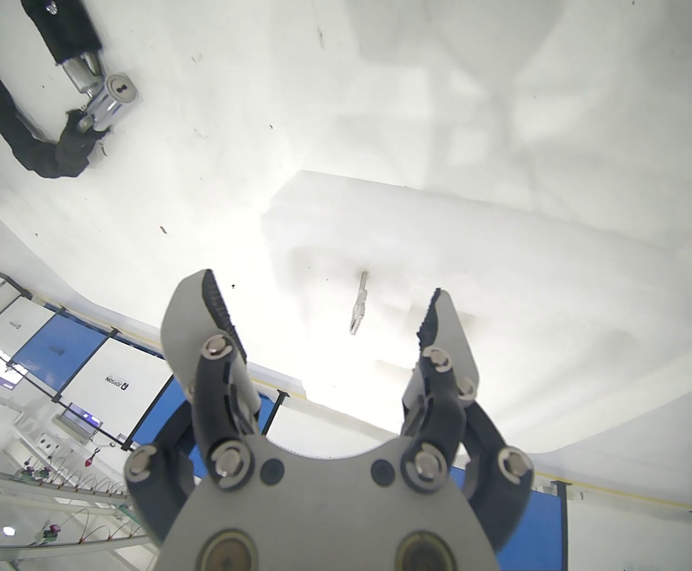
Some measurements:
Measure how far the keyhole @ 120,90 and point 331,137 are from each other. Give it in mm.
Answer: 132
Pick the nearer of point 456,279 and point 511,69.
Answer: point 511,69
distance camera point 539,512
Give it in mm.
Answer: 1973
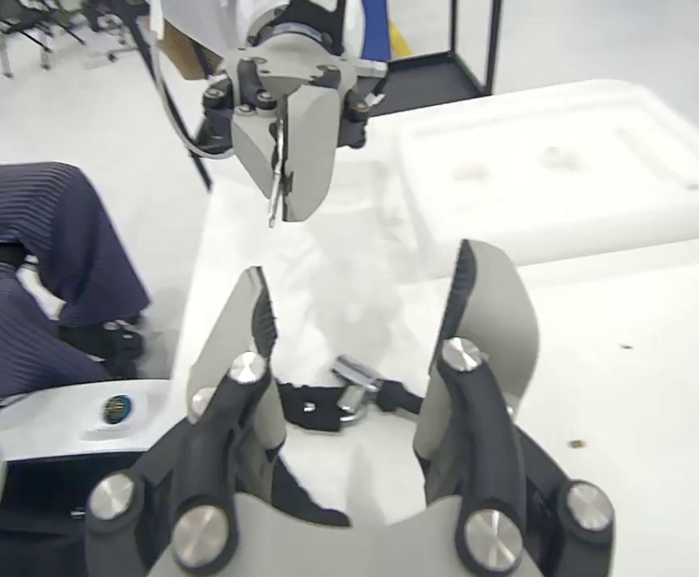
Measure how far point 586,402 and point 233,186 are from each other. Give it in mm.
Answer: 436
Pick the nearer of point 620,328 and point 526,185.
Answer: point 620,328
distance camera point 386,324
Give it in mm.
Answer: 327
